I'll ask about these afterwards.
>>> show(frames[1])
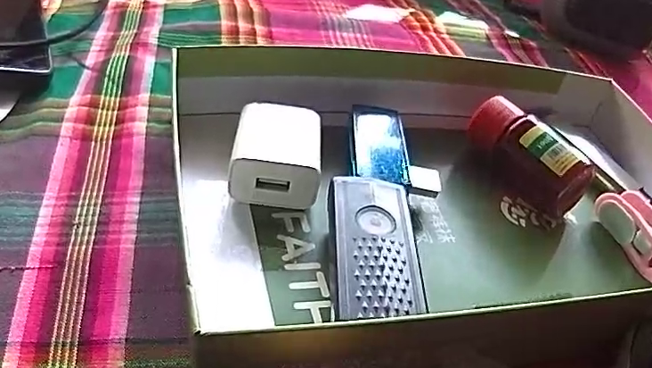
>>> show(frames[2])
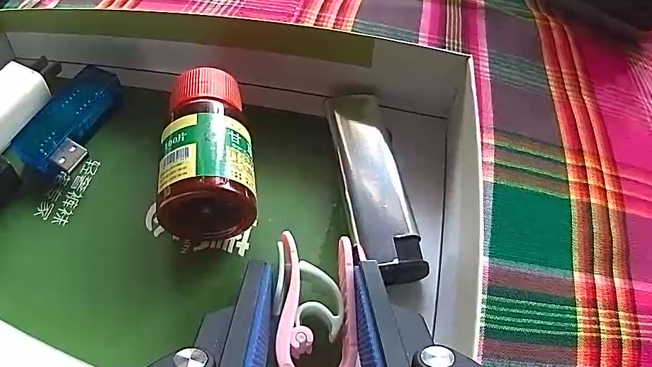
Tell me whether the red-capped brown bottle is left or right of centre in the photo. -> Left.
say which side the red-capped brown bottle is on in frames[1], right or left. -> Right.
